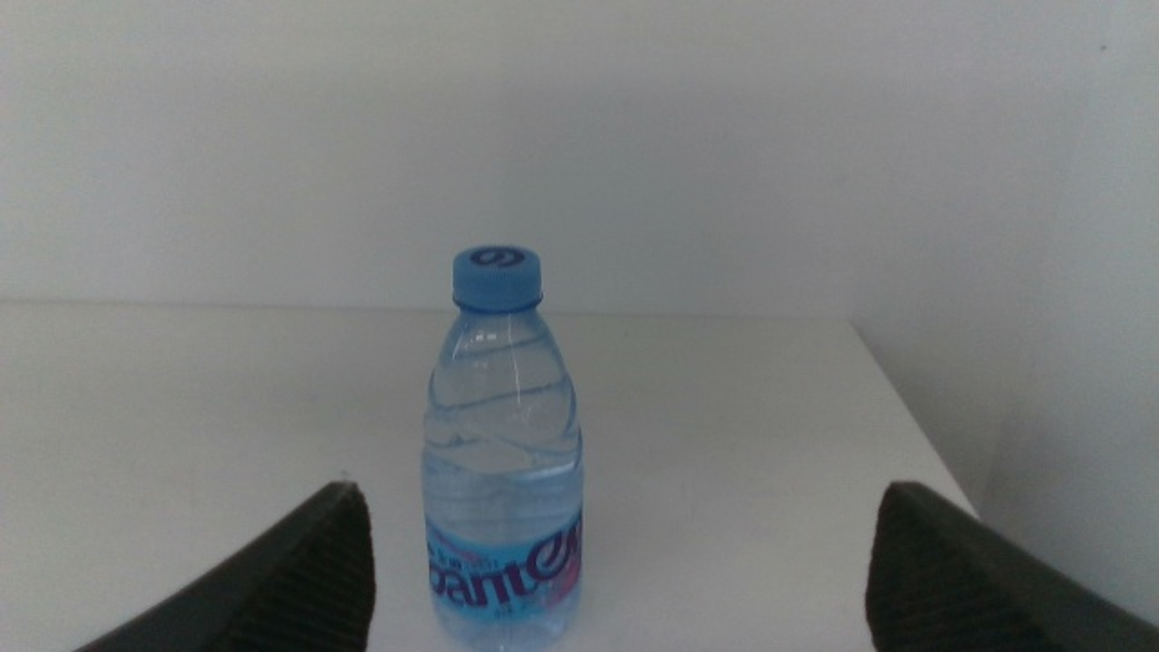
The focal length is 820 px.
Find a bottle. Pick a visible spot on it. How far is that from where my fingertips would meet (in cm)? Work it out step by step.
Where the fingertips would meet: at (625, 544), depth ≈ 11.9 cm
Bottle: at (500, 424), depth ≈ 31.0 cm
Ahead = object depth − fingertip depth = 31.0 − 11.9 = 19.1 cm
Right of the fingertips ≈ -3.7 cm
Down from the fingertips ≈ 0.6 cm
Total distance = √(ahead² + right² + down²) = √(19.1² + (-3.7)² + 0.6²) = 19.5 cm
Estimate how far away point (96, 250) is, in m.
0.645
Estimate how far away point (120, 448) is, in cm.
46.8
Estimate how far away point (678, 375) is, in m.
0.580
